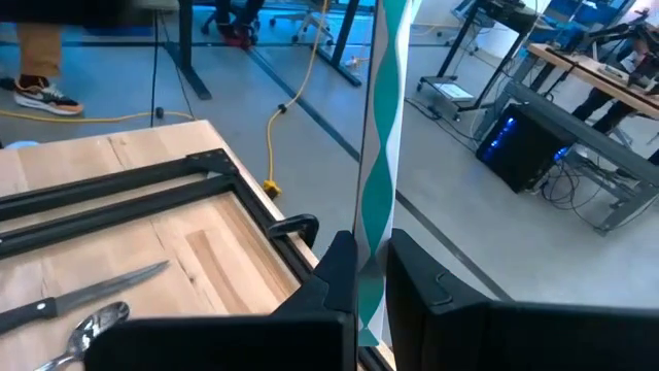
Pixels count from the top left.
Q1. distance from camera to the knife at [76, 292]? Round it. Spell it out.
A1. fourteen inches

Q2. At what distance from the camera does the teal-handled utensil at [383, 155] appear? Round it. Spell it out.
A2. four inches

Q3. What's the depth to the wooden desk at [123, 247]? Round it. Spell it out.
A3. sixteen inches

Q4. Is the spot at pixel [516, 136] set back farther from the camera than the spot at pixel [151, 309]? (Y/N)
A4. Y

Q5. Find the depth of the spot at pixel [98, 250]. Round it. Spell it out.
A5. fifteen inches

